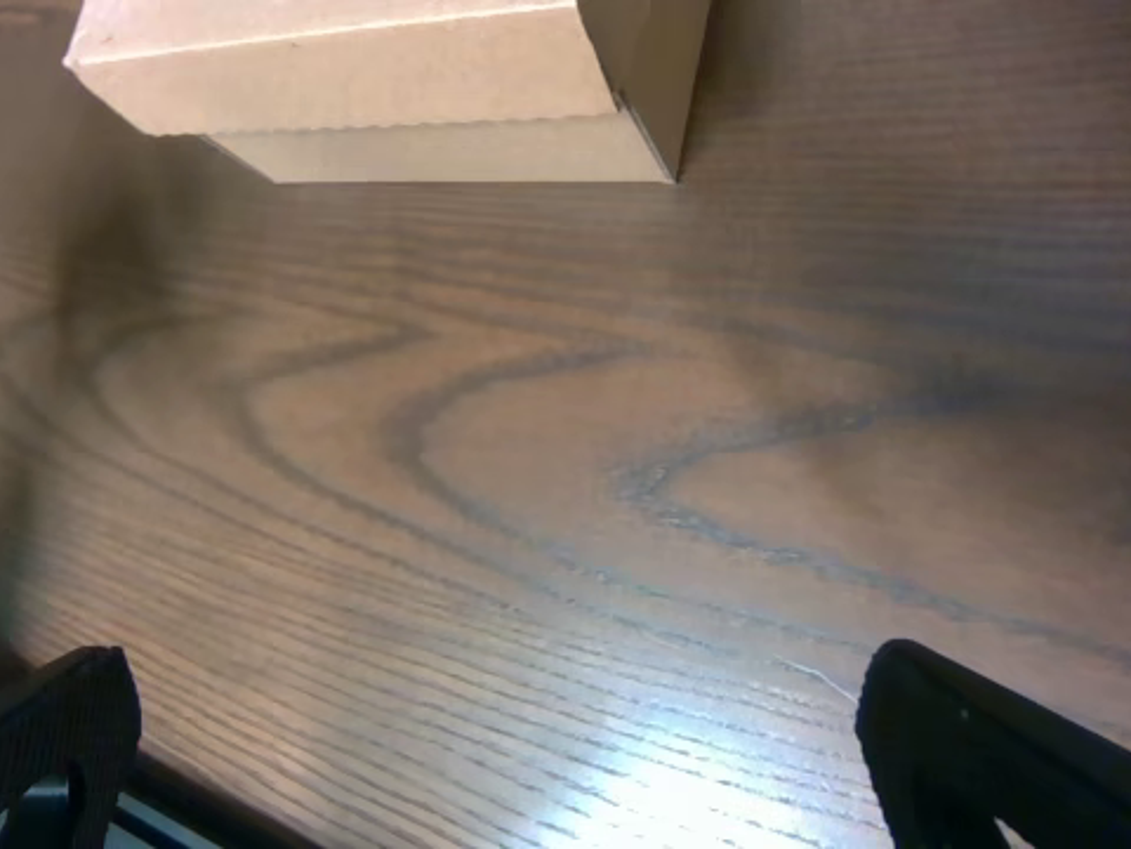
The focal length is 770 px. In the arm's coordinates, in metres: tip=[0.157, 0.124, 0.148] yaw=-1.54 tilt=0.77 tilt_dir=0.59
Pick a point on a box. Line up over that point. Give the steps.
Box: pixel (340, 90)
Going straight down, the gripper lands at: (731, 632)
Error right in the picture ≈ -0.092 m
Error up in the picture ≈ 0.161 m
Picture right, in the arm's axes = (cos(yaw), sin(yaw)) = (cos(-1.54), sin(-1.54)) = (0.031, -1.000)
Picture up, in the arm's axes = (-sin(yaw), cos(yaw)) = (1.000, 0.031)
Move = error right * picture right + error up * picture up = -0.092 * (0.031, -1.000) + 0.161 * (1.000, 0.031) = (0.158, 0.097) m
Goal = tip + move = (0.157, 0.124) + (0.158, 0.097) = (0.315, 0.221) m
Distance to move = sqrt(0.158^2 + 0.097^2) = 0.185 m
Lined up to begin with (within 0.02 m)? 0.185 >= 0.02, so no
